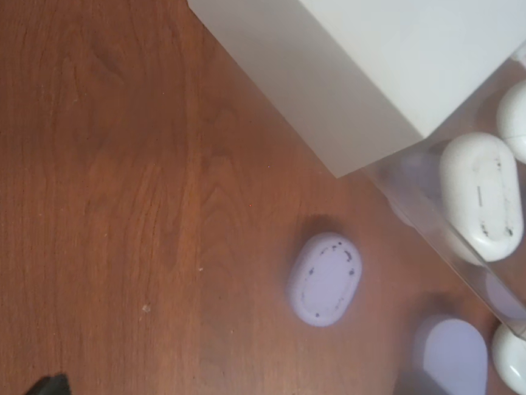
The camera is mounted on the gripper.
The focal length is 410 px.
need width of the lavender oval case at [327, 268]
about 41mm
